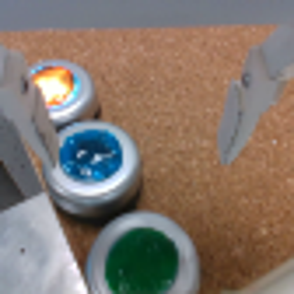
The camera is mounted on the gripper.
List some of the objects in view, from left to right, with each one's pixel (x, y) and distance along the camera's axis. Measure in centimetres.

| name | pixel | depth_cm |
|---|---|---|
| orange silver round container | [68, 92] | 28.3 |
| blue silver round container | [82, 103] | 28.4 |
| blue silver round container | [96, 173] | 24.2 |
| green silver round container | [141, 253] | 21.2 |
| blue silver round container | [187, 281] | 21.0 |

